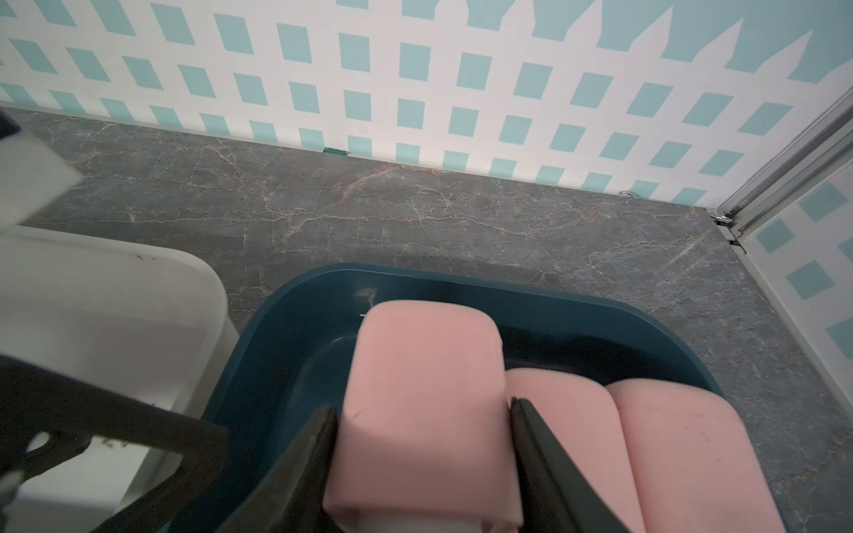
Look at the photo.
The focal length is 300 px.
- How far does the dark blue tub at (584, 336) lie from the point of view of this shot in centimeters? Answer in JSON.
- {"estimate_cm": 19.9}
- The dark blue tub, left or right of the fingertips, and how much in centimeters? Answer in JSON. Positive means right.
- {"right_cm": 10.9}
